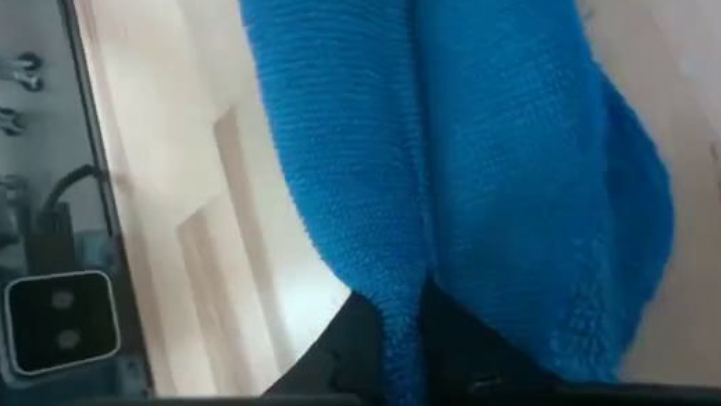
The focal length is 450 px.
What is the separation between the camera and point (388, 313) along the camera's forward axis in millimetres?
91

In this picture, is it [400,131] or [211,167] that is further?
[211,167]

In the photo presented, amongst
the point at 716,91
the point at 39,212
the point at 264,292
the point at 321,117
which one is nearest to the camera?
the point at 716,91

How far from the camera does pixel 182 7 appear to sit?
0.583ft

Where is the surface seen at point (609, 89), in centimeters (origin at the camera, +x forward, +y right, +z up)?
(8.6, 4.6, 2.1)

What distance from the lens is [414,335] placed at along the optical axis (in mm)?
88

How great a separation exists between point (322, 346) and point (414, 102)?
2.33 inches

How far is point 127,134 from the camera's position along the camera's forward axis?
8.30 inches

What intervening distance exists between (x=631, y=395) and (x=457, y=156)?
0.070 meters

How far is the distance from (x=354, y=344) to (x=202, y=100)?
13.1 centimetres

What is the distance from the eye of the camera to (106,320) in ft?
0.645

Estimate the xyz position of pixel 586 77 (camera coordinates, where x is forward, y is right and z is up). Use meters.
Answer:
(0.087, 0.042, 0.023)

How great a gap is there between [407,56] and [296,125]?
0.030 meters

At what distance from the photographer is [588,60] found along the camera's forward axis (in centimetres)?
8.7

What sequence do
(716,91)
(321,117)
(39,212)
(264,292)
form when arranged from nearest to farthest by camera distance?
(716,91)
(321,117)
(264,292)
(39,212)

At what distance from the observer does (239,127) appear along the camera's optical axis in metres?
0.157

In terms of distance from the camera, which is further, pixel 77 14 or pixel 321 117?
pixel 77 14

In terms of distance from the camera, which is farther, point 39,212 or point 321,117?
point 39,212

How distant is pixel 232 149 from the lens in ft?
0.525

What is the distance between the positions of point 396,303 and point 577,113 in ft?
0.166

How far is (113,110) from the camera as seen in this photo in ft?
0.720

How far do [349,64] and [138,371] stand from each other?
0.186 metres

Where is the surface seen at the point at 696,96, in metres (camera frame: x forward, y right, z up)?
(0.077, 0.055, 0.017)
